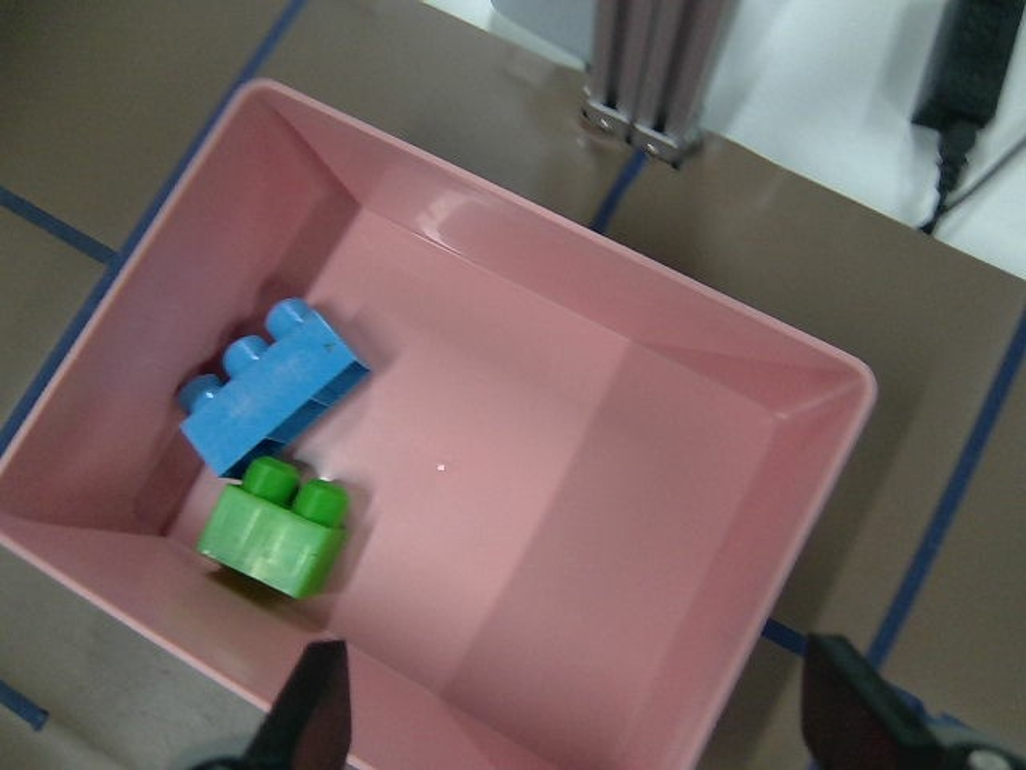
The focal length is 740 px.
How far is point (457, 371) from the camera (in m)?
0.424
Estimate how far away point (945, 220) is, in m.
0.474
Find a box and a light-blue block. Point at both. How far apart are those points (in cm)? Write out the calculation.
Box: pixel (529, 259), depth: about 38.5 cm
Light-blue block: pixel (265, 393), depth: about 39.6 cm
Offset across the image: about 15.8 cm
Depth offset = 39.6 - 38.5 = 1.1 cm
Distance = sqrt(offset across the image^2 + depth offset^2) = sqrt(15.8^2 + 1.1^2) = 15.8 cm
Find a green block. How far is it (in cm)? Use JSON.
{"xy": [276, 538], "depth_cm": 38.6}
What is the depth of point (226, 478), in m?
0.424
